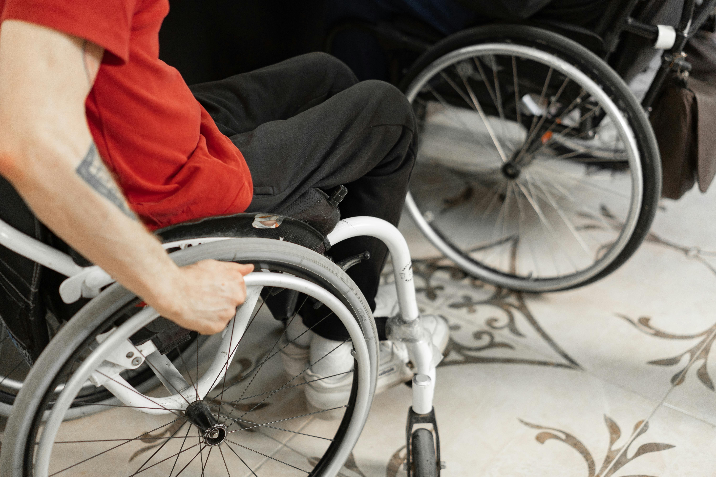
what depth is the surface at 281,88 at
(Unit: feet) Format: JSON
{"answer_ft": 3.9}
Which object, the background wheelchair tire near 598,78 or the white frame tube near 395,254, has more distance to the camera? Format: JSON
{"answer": "background wheelchair tire"}
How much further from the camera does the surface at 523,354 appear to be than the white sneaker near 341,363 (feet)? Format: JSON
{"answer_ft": 0.6}
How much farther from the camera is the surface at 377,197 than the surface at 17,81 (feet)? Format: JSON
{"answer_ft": 1.4}
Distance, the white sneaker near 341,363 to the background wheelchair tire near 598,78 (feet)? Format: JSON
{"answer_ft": 2.2}
